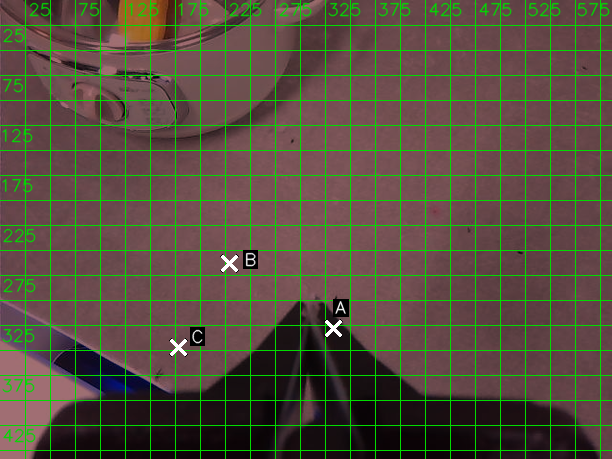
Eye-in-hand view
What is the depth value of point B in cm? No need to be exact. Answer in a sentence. Seen from the camera, point B lies at a depth of 40 centimeters.
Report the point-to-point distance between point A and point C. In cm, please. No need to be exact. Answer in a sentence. The distance from point A to point C is 30 centimeters.
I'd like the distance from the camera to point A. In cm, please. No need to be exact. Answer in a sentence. Along the camera's viewing axis, point A is 11 centimeters out.
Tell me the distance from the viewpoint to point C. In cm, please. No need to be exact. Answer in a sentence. The depth of point C is 37 centimeters.
